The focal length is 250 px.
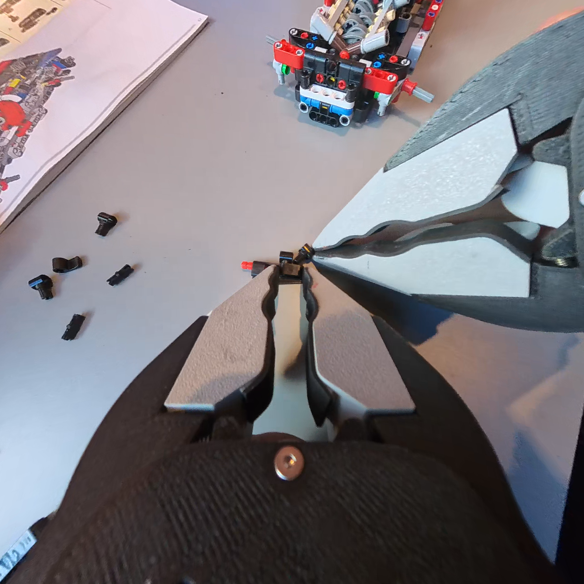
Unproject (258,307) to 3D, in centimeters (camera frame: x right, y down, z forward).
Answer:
(-1.4, 0.6, 9.9)

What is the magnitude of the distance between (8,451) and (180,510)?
17.5 cm

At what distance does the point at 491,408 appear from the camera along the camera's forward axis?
13.3 cm

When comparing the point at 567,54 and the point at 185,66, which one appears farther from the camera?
the point at 185,66

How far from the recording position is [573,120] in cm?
6.3

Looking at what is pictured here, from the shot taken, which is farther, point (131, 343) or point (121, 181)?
point (121, 181)

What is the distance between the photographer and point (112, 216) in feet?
0.549

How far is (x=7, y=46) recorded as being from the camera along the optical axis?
0.213m

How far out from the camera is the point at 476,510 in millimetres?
44

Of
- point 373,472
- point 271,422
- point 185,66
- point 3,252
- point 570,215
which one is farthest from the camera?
point 185,66

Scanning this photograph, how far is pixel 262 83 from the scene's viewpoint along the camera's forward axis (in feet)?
0.645

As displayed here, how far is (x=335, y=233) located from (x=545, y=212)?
3.11 inches

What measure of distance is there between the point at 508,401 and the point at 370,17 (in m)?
0.253

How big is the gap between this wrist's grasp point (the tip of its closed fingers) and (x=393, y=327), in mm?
71

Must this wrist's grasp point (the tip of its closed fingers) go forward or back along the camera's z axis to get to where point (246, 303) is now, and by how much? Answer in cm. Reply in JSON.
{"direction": "back", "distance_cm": 5.1}

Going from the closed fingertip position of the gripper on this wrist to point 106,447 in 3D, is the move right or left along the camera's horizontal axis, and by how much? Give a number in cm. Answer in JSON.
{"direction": "left", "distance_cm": 4.2}

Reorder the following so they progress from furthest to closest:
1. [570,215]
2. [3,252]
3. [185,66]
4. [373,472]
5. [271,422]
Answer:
[185,66]
[3,252]
[271,422]
[570,215]
[373,472]

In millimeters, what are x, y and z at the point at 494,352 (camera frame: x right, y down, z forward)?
(116, 35, 140)

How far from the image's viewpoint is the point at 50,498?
131 mm

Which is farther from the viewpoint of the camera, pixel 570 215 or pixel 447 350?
pixel 447 350

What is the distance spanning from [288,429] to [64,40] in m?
0.363

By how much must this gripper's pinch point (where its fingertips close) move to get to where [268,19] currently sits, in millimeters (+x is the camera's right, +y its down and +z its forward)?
(-20, -224, 62)

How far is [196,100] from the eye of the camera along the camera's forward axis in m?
0.195

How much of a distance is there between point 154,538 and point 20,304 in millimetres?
196

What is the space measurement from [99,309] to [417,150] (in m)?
0.193

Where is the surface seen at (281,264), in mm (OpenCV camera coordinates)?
(-7, -17, 151)

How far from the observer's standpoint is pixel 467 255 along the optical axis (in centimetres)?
9.4
